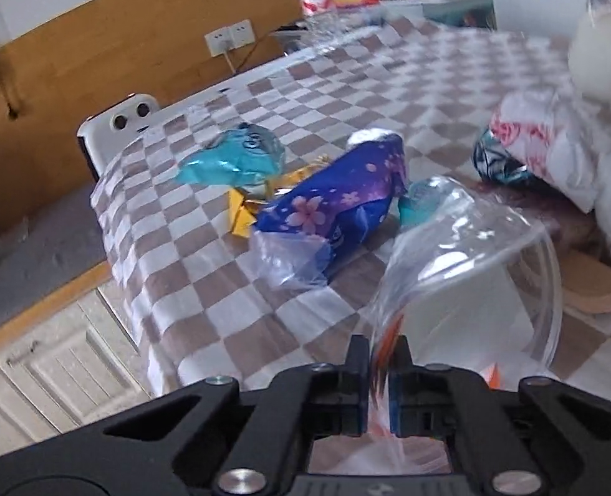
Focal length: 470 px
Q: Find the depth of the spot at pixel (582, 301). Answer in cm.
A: From the lens, the spot at pixel (582, 301) is about 20.0 cm away.
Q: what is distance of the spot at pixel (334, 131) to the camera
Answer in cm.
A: The estimated depth of the spot at pixel (334, 131) from the camera is 50.6 cm.
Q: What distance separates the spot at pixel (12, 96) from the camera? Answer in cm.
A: From the viewpoint of this photo, the spot at pixel (12, 96) is 119.4 cm away.
